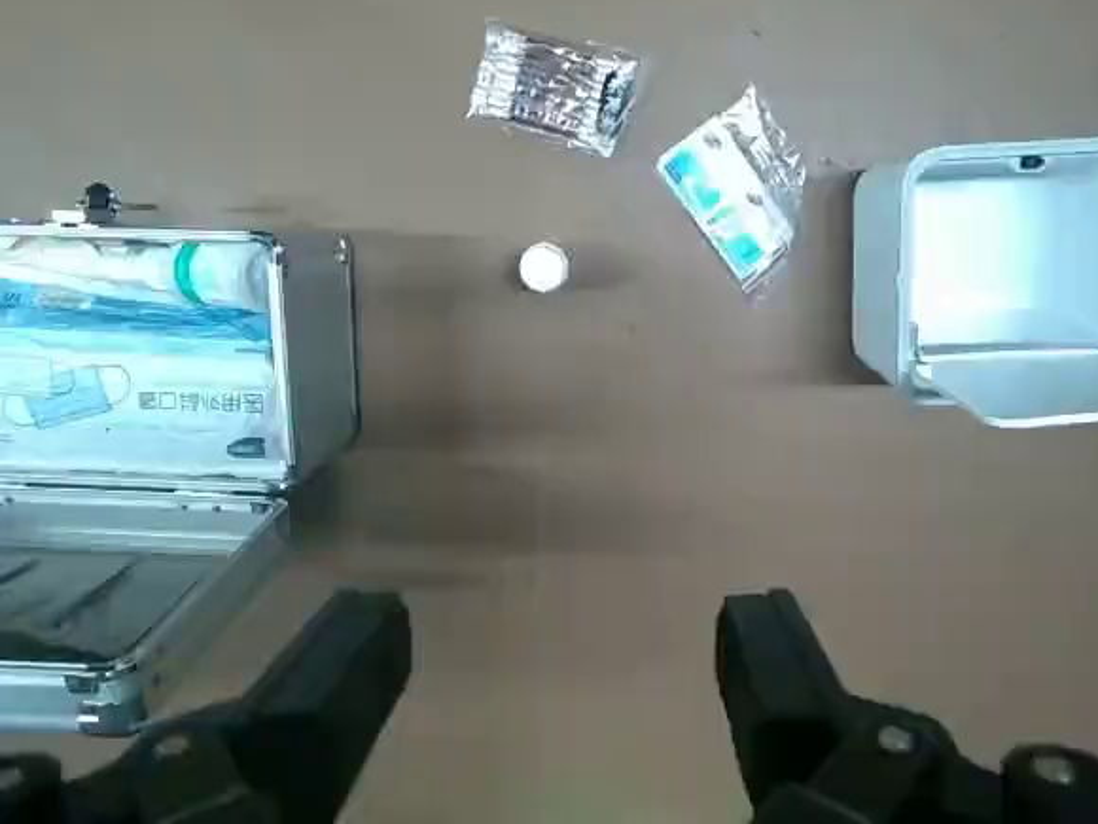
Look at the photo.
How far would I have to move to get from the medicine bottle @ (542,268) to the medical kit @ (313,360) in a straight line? around 165 mm
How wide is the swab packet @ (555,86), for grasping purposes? around 66 mm
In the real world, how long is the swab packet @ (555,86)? around 112 mm
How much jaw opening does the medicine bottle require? around 32 mm
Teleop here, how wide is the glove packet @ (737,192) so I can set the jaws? around 88 mm
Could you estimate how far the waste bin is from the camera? around 444 mm
